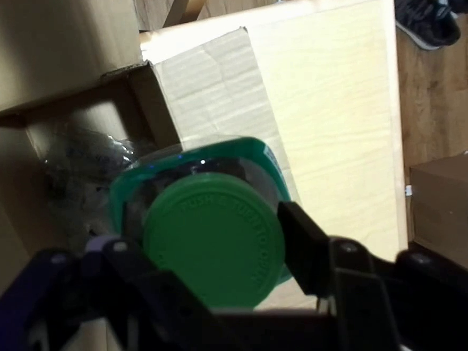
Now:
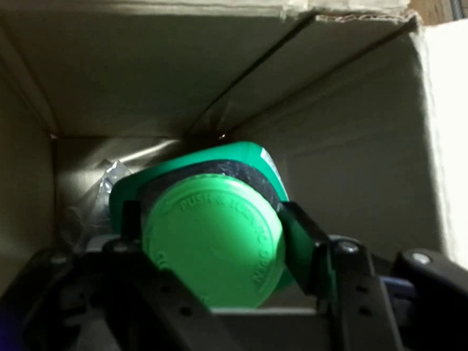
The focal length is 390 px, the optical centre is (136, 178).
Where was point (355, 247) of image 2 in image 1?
on the gripper
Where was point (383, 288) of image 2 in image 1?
on the gripper
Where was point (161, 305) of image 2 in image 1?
on the gripper
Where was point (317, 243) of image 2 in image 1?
on the gripper
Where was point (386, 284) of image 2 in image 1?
on the gripper
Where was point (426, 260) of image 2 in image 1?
on the gripper
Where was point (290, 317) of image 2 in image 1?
on the gripper
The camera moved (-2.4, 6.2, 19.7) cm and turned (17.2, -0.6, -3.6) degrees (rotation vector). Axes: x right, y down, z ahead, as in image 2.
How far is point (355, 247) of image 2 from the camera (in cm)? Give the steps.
In image 1: it moves with the camera, so can't triangulate
Depth ≈ 12.3 cm
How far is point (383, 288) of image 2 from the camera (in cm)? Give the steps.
In image 1: it moves with the camera, so can't triangulate
Depth ≈ 9.6 cm
